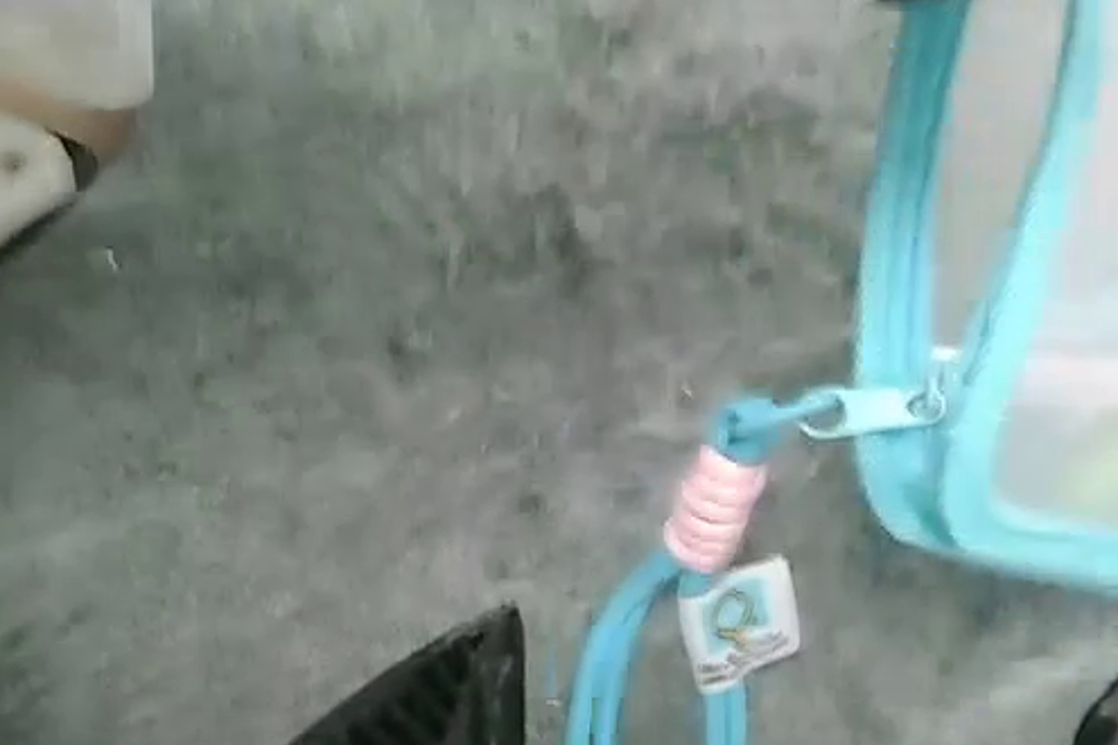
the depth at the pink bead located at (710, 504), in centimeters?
23.3 centimeters
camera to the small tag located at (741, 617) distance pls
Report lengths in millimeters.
257 millimeters
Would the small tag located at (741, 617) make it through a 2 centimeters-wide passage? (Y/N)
N
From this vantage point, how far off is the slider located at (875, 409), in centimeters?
21.7 centimeters
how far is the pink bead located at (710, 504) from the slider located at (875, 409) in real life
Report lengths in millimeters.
42 millimeters
